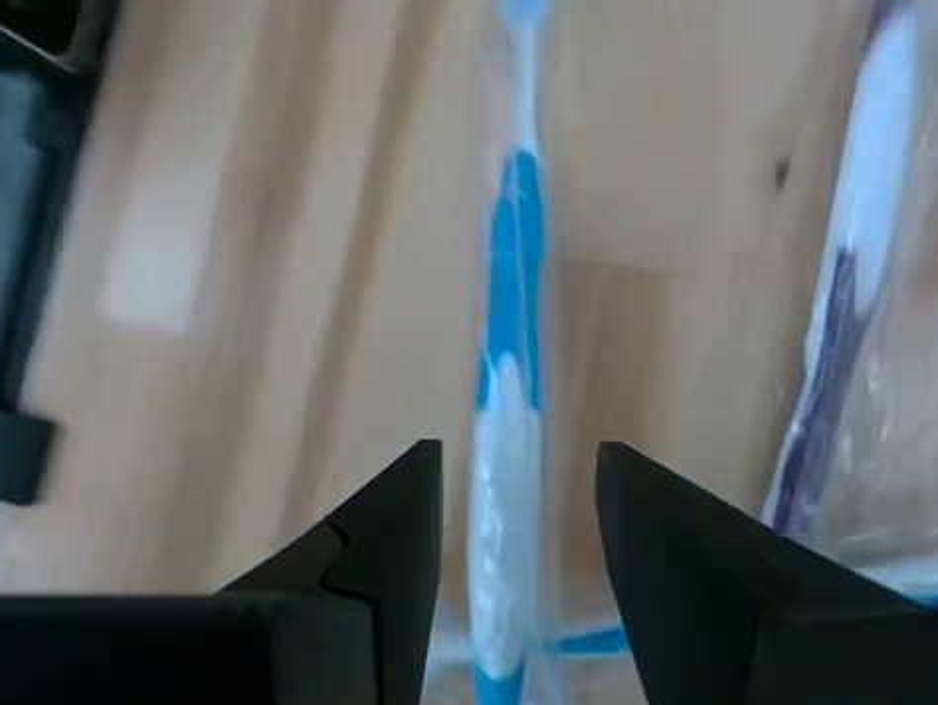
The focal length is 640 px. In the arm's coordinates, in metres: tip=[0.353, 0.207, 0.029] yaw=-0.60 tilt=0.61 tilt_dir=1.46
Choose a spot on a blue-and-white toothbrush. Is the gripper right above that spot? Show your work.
Blue-and-white toothbrush: at (509, 422)
Going straight down, the gripper lands at: (553, 466)
Gap right in the image ~ -0.008 m
Gap up in the image ~ 0.009 m
Image right, in the arm's axes = (cos(yaw), sin(yaw)) = (cos(-0.60), sin(-0.60)) = (0.825, -0.565)
Image up, in the arm's axes = (-sin(yaw), cos(yaw)) = (0.565, 0.825)
Move = gap right * image right + gap up * image up = -0.008 * (0.825, -0.565) + 0.009 * (0.565, 0.825) = (-0.002, 0.012) m
Goal = tip + move = (0.353, 0.207) + (-0.002, 0.012) = (0.351, 0.219) m
Length of the move = sqrt((-0.002)**2 + 0.012**2) = 0.012 m
Lined up (within 0.02 m)? 0.012 < 0.02, so yes
